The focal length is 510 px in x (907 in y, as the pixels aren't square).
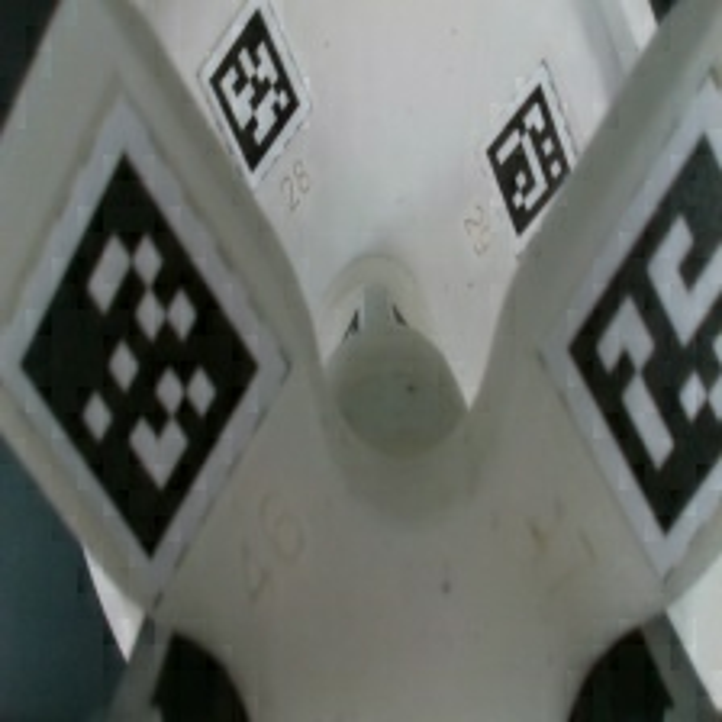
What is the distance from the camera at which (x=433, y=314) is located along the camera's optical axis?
0.17 metres

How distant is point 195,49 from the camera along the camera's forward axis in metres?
0.16

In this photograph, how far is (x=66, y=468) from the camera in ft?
0.19

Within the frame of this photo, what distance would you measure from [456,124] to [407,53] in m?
0.02

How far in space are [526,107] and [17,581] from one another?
0.20 m

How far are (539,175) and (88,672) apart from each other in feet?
0.63

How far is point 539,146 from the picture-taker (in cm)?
16.4

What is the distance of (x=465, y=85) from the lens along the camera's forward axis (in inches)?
6.34

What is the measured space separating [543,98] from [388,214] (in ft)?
0.17

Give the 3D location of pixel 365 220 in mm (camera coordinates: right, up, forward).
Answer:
(0, 25, 167)

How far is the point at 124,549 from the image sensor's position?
61mm

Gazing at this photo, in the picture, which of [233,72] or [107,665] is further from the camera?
[107,665]

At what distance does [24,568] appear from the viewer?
186 mm

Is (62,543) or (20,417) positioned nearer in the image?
(20,417)

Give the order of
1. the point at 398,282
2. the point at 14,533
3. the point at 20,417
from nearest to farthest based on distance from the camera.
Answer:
1. the point at 20,417
2. the point at 398,282
3. the point at 14,533

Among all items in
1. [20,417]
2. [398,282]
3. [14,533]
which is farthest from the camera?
[14,533]

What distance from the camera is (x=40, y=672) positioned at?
0.19 meters

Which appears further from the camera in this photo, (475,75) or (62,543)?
(62,543)

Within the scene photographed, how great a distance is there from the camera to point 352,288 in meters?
0.16

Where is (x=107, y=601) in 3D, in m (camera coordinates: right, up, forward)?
(-0.086, -0.046, 0.170)

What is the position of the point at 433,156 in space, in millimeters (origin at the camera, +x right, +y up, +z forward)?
(22, 36, 164)

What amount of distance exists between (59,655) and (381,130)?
0.16m

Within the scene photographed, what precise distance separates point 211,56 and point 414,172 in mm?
67
